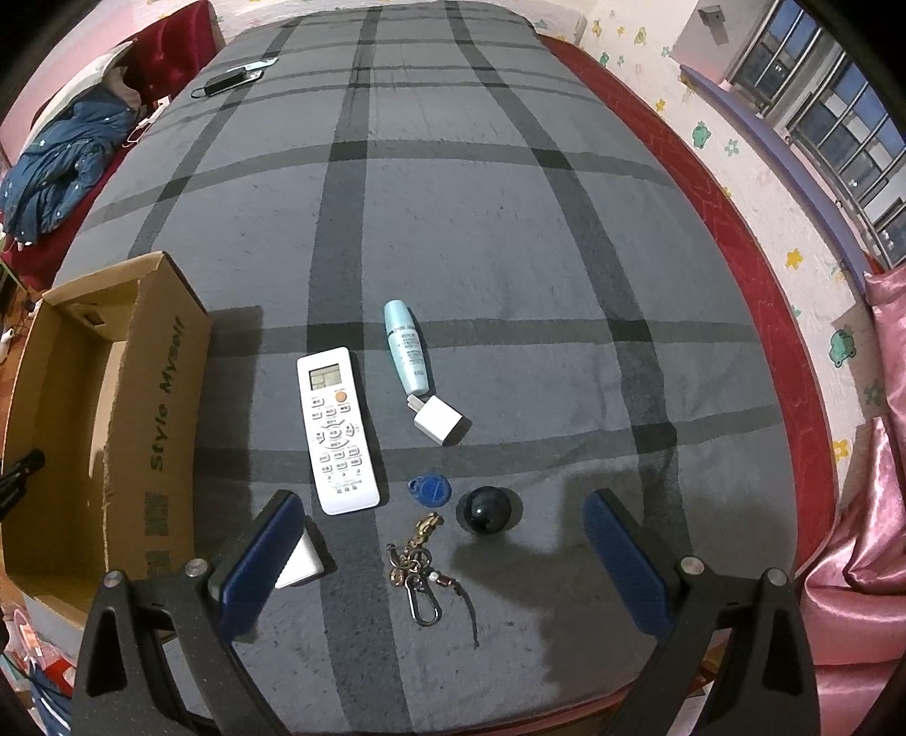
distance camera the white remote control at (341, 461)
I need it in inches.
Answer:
10 in
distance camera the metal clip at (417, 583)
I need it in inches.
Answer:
10 in
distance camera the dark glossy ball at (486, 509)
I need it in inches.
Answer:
10 in
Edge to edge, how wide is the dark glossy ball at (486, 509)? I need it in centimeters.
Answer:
4 cm
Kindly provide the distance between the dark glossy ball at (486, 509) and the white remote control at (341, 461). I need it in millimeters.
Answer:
115 mm
